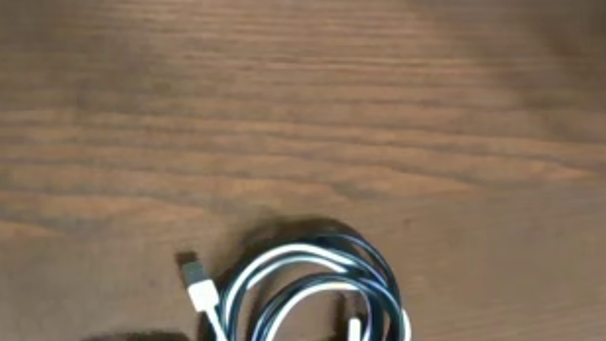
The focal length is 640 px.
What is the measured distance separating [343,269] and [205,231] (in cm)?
8.1

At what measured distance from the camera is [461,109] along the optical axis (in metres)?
0.452

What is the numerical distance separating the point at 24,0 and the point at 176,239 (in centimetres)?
15.8

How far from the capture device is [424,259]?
41.4 centimetres

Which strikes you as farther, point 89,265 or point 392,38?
point 392,38

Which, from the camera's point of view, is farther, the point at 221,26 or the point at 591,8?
the point at 591,8

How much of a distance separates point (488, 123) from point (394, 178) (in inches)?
3.42

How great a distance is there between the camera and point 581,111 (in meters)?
0.497

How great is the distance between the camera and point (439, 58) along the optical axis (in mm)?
455

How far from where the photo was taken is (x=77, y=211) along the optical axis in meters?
0.330

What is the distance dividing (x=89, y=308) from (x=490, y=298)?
25.4 cm

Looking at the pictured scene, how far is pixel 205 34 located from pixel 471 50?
0.191m

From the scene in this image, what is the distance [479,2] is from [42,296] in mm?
356

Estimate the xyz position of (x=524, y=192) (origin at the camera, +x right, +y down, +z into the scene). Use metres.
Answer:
(0.147, 0.016, 0.458)

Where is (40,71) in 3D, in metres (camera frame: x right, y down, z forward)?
(-0.145, -0.055, 0.339)

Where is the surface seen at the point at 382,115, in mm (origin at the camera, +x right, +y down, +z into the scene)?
(49, -34, 425)

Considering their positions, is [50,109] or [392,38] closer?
[50,109]

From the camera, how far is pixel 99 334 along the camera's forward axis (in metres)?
0.320

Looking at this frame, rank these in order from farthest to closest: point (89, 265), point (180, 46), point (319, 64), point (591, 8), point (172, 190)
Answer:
point (591, 8) > point (319, 64) > point (180, 46) > point (172, 190) > point (89, 265)

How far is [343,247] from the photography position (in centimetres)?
39.1

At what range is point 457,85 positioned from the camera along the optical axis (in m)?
0.456

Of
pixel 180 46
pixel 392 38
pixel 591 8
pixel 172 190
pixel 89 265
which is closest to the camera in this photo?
pixel 89 265

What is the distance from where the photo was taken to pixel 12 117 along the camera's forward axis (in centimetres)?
32.7
